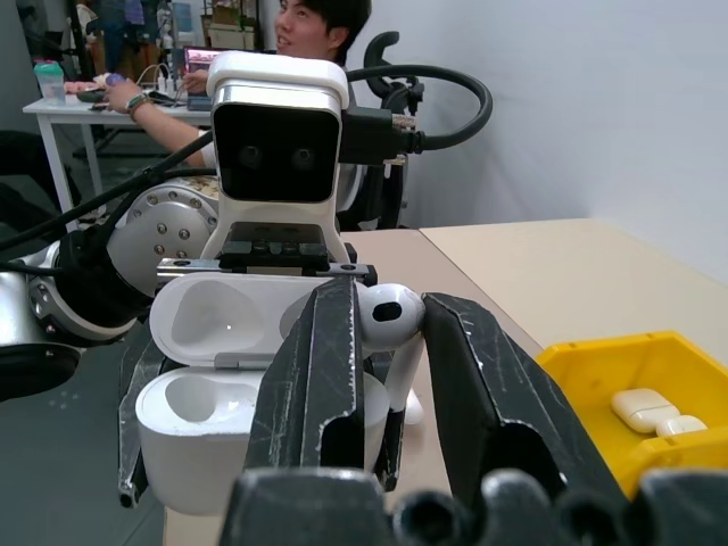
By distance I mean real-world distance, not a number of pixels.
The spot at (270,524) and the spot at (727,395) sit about 17.7 inches from each other.
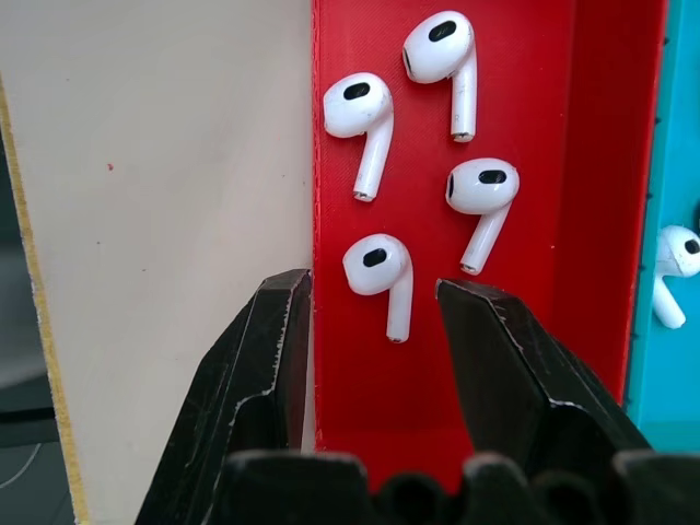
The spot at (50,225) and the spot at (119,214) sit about 0.8 inches from each other.
